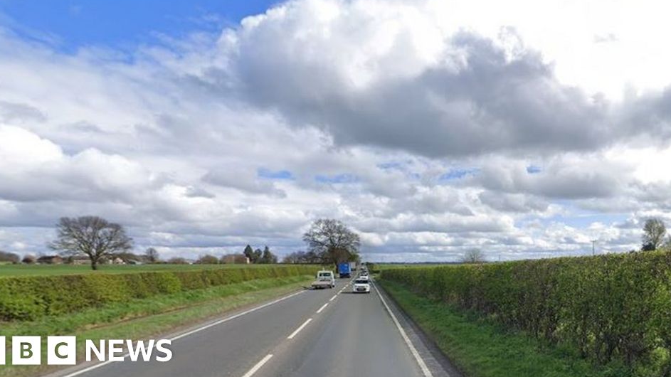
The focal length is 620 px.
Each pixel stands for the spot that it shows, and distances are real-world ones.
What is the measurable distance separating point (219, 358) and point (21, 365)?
4045mm

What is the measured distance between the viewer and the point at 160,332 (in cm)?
2056

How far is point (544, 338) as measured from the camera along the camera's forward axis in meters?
15.0

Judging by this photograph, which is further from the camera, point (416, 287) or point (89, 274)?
point (416, 287)

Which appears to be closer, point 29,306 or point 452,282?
point 29,306

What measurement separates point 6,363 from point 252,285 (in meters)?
47.2

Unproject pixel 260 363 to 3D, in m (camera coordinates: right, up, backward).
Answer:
(-1.60, -3.75, -13.22)

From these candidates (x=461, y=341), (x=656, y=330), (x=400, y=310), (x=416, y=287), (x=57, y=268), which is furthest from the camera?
(x=57, y=268)

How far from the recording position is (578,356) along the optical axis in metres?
12.3

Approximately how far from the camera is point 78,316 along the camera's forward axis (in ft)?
77.9

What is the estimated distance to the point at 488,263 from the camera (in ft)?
78.7

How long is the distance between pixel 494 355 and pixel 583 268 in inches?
102

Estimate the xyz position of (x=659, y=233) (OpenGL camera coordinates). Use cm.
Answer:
(2869, -400, -5520)

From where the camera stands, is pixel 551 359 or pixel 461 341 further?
pixel 461 341

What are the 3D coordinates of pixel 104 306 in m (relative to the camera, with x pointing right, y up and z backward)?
(-10.49, -5.39, -27.94)

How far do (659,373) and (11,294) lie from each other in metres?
20.0

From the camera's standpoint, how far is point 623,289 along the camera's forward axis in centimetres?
1042

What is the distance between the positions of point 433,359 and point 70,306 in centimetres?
1712

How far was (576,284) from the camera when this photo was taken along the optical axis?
12.7 m

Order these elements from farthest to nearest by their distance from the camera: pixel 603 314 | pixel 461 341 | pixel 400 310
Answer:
pixel 400 310, pixel 461 341, pixel 603 314

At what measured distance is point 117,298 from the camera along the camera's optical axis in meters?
30.2

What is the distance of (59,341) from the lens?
54.0 ft

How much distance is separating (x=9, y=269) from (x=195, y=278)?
28030 mm
